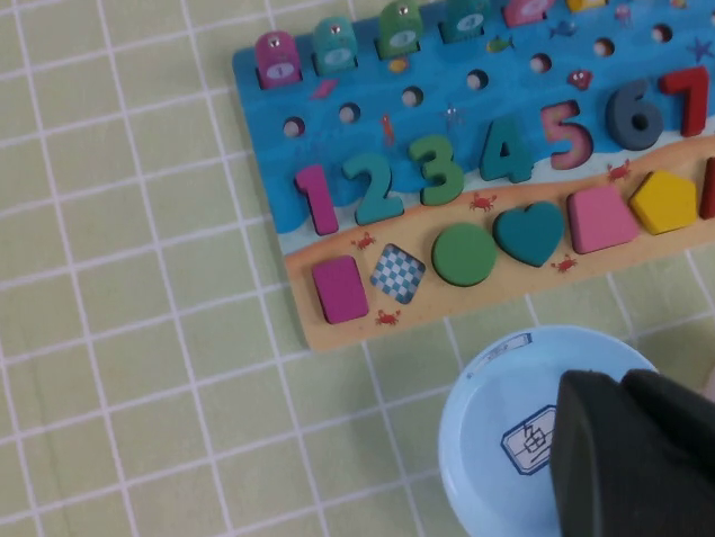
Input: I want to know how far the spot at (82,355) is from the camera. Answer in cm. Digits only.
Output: 37.1
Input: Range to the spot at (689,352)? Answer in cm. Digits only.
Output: 37.5
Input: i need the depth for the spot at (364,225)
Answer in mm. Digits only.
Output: 382
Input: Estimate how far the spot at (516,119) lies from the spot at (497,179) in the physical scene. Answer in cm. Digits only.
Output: 3.8
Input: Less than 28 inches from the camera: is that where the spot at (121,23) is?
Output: yes
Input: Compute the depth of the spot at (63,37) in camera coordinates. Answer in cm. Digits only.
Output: 40.7
